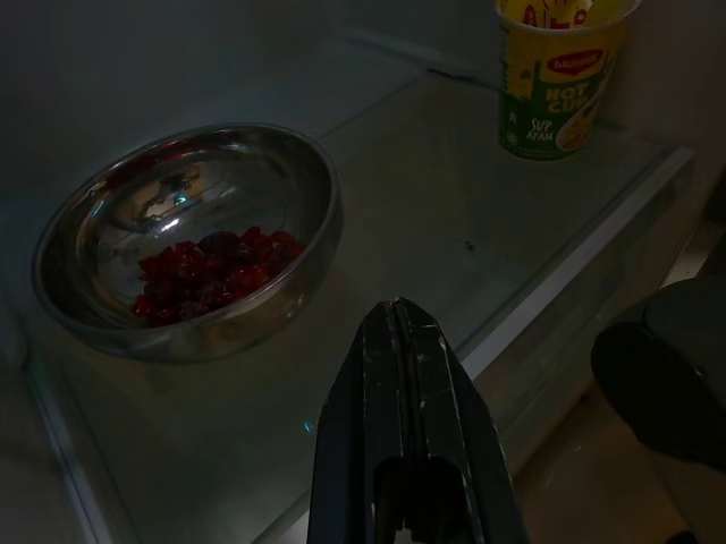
Can I get the width of the bowl?
Answer:
0.162 m
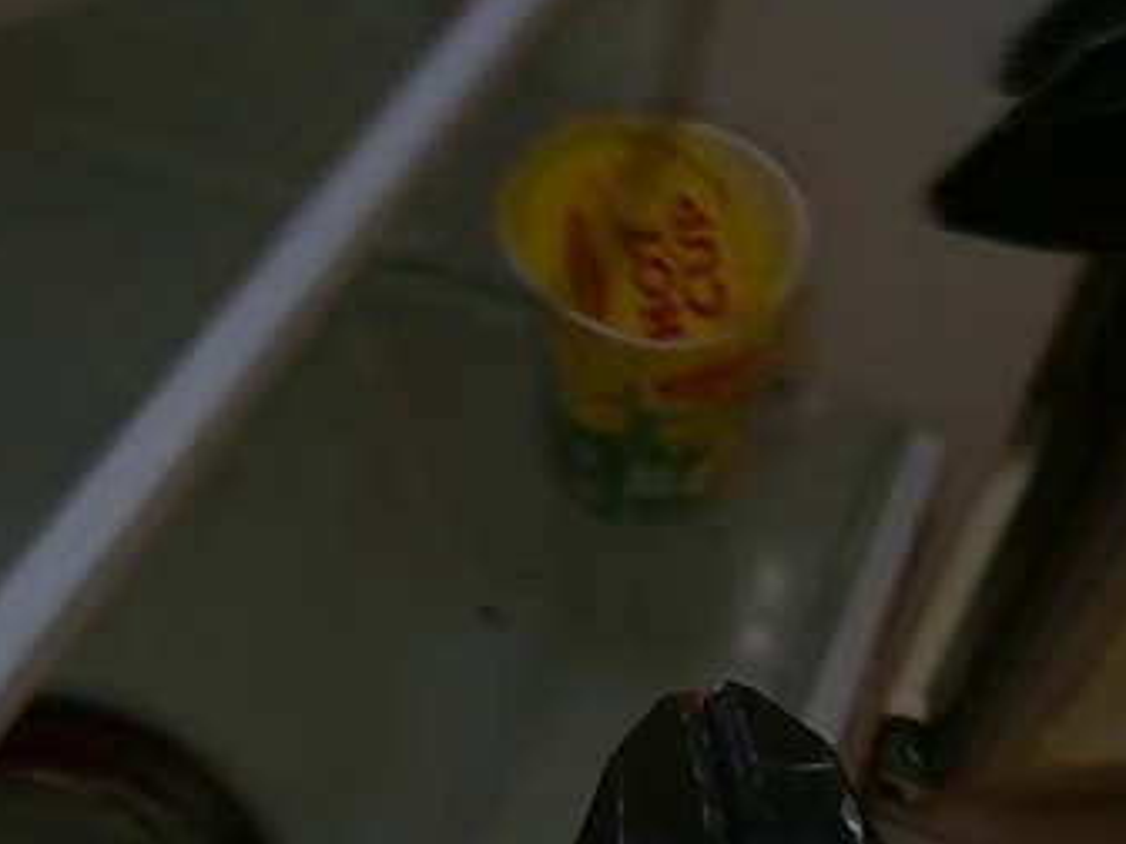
Can I get the width of the yellow cup?
Answer:
0.068 m
